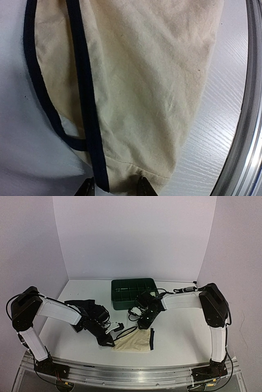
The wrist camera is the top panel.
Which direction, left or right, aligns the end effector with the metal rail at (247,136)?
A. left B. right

B

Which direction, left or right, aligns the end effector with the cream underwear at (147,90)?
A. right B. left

A

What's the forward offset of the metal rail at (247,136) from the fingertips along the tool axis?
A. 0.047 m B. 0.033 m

A

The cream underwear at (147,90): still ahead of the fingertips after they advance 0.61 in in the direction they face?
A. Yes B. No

A

